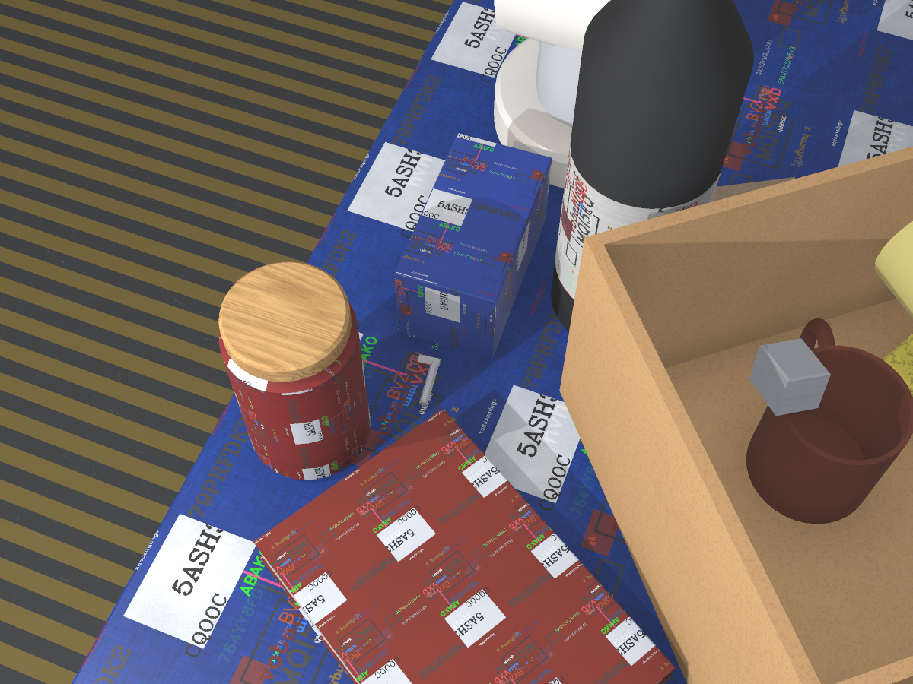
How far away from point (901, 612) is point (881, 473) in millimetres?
88

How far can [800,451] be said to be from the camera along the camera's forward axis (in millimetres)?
649

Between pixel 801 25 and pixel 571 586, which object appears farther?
pixel 801 25

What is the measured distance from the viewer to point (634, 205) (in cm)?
64.2

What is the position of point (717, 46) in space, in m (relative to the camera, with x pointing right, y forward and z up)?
(0.127, 0.564, 0.144)

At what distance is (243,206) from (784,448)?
3.715 ft

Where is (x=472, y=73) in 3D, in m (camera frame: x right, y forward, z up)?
(0.013, 0.905, 0.210)

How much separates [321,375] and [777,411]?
25.0 cm

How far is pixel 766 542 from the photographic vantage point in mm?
702

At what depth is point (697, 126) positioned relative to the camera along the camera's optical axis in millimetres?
587

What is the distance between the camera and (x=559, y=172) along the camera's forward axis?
2.717 feet

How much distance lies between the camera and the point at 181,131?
5.653 feet

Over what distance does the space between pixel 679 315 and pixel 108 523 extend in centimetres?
92.0

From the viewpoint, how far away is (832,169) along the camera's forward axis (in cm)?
63.8

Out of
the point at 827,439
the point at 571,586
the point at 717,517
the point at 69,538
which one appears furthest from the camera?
the point at 69,538

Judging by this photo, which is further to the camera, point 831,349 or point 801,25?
point 801,25

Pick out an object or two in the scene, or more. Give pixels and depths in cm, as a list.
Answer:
- jar [296, 368]: 61.0 cm
- block [789, 377]: 62.1 cm

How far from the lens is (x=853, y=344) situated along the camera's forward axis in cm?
77.5
